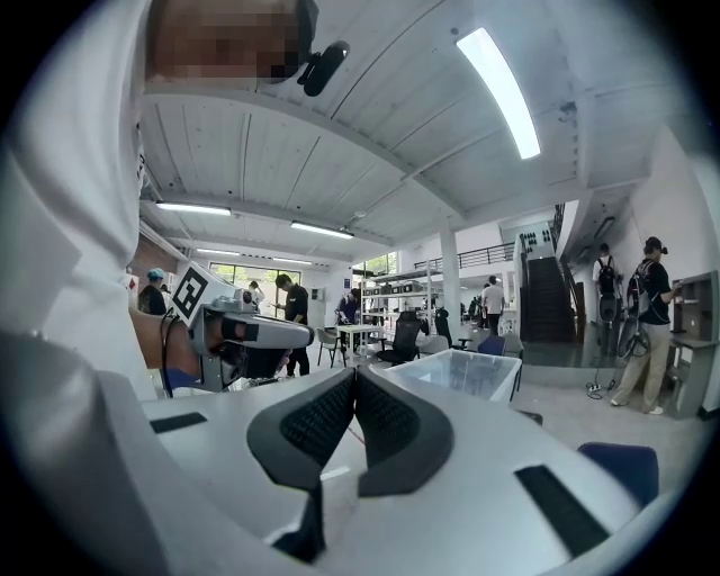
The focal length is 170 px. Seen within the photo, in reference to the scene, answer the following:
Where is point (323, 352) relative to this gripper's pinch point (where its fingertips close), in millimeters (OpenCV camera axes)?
(-863, 1534, 3610)

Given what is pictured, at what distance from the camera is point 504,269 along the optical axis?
20.181 ft

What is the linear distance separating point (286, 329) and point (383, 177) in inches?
93.86

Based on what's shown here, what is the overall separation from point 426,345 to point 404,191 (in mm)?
2298

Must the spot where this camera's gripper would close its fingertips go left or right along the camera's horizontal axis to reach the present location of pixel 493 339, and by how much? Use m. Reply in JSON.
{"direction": "right", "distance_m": 1.671}

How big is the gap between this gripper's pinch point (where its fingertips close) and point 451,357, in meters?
1.08

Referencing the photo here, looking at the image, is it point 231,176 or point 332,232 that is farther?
point 332,232

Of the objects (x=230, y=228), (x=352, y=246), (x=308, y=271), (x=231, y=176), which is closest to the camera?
(x=231, y=176)

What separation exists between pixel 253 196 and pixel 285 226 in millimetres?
1140

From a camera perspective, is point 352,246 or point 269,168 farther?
point 352,246

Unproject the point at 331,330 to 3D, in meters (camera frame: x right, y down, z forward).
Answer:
(-1.155, 1.791, 6.407)

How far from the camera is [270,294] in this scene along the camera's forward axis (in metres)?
5.71

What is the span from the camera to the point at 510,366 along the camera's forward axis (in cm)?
64.0

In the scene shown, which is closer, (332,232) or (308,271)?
(332,232)

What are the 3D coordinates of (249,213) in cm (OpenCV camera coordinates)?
(-188.3, -119.7, 243.4)

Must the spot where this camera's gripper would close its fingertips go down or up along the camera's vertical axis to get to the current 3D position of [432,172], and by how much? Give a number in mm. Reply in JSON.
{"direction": "up", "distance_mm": 1487}

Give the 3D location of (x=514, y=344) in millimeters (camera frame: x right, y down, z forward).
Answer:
(2069, 818, 1750)

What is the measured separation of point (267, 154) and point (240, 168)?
47.6 cm

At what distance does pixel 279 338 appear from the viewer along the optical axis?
16.8cm

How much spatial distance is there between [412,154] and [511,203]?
6.068ft

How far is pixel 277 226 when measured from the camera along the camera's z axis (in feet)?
11.04

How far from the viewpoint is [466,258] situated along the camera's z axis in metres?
7.69

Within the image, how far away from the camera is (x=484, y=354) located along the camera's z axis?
30.79 inches

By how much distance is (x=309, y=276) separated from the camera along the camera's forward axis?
6.21m

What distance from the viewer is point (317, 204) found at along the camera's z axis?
2648 millimetres

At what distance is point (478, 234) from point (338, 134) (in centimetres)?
864.9

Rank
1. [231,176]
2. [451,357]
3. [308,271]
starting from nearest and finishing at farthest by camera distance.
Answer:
[451,357] < [231,176] < [308,271]
